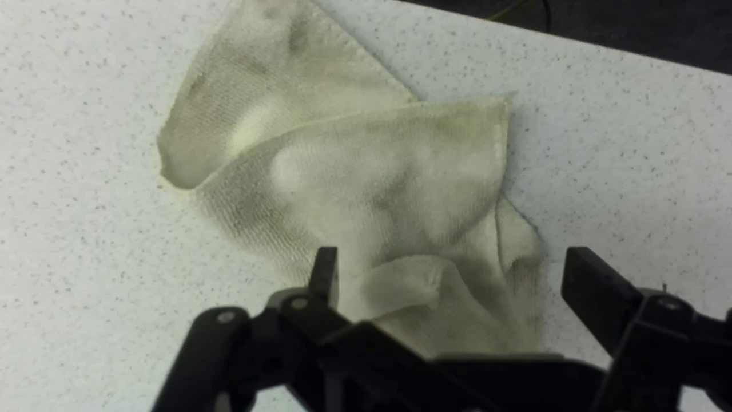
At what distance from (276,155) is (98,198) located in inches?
4.03

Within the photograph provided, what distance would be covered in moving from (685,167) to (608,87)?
6.6 centimetres

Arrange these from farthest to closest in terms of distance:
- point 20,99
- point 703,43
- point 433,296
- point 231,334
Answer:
point 703,43, point 20,99, point 433,296, point 231,334

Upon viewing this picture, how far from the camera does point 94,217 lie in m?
0.225

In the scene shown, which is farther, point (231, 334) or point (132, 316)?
point (132, 316)

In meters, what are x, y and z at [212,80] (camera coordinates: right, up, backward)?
(-0.074, 0.060, -0.199)

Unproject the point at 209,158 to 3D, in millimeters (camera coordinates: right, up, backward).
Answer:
(-79, 24, -209)

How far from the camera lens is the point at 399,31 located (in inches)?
8.06

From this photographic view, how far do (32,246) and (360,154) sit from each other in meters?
0.186

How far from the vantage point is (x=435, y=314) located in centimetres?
18.8

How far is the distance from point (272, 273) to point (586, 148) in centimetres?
18.5

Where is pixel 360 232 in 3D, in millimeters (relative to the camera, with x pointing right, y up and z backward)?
(-3, -13, -212)

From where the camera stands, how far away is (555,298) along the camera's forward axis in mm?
252

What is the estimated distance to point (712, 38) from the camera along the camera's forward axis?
1128mm

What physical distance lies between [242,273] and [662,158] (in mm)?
241

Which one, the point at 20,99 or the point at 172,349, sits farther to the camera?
the point at 172,349

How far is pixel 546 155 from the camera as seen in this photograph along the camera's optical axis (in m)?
0.226

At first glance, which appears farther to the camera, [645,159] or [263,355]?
[645,159]

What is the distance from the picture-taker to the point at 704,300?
10.15 inches

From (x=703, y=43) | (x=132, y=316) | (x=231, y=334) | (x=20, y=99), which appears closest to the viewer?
(x=231, y=334)

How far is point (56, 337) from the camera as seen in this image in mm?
244

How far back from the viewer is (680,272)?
0.251 metres

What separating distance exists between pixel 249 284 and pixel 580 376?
0.188 metres
